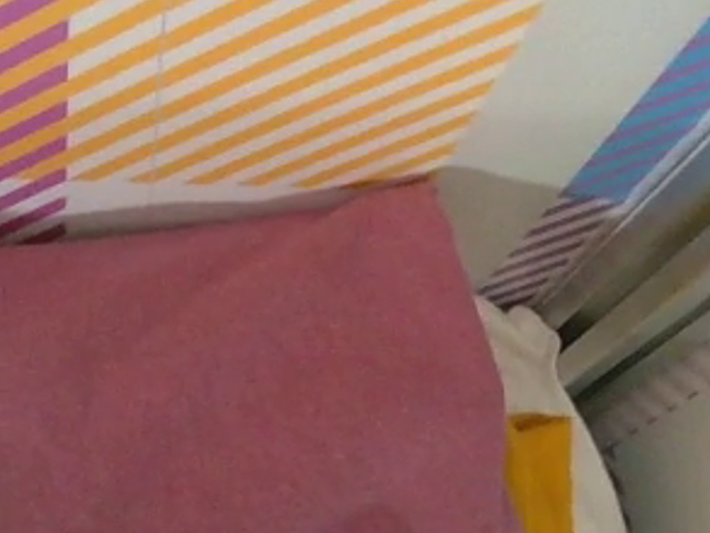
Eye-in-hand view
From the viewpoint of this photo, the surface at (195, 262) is 226 mm away.
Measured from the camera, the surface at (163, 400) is 211 mm away.
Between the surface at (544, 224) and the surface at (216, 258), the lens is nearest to the surface at (216, 258).
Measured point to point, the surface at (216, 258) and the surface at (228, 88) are 45 mm apart.
